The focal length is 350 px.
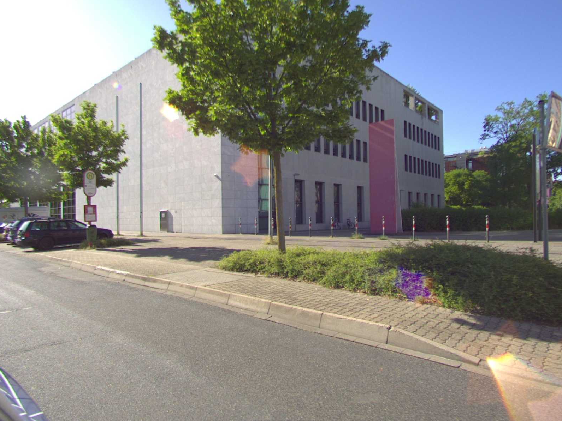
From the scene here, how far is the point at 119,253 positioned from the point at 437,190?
175ft

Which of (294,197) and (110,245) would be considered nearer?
(110,245)

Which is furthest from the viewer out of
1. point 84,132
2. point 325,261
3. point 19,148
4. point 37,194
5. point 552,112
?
point 37,194

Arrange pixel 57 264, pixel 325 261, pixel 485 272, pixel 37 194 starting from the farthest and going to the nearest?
pixel 37 194 → pixel 57 264 → pixel 325 261 → pixel 485 272

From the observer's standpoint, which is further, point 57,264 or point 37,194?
point 37,194

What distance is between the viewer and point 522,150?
44812 millimetres

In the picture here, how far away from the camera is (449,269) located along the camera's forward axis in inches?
225

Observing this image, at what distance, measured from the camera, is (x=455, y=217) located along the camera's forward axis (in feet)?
95.9

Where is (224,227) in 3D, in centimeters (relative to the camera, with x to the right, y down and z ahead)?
(-384, 110, 2409)

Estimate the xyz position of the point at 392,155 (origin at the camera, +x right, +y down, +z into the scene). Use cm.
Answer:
(699, -332, 2189)

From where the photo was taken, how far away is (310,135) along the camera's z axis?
7.41m

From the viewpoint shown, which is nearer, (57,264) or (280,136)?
(280,136)

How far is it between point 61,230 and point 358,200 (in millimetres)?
28739

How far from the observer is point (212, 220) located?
2466cm

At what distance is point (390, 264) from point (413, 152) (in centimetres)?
4711

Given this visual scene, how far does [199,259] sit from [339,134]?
242 inches

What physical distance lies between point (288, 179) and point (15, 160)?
751 inches

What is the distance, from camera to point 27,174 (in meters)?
22.9

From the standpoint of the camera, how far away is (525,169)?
1657 inches

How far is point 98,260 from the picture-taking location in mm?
11945

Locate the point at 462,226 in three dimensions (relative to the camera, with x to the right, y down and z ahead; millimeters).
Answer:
(15391, 1286, 29617)

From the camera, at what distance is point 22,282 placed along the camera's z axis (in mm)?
8659

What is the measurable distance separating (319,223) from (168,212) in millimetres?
14258
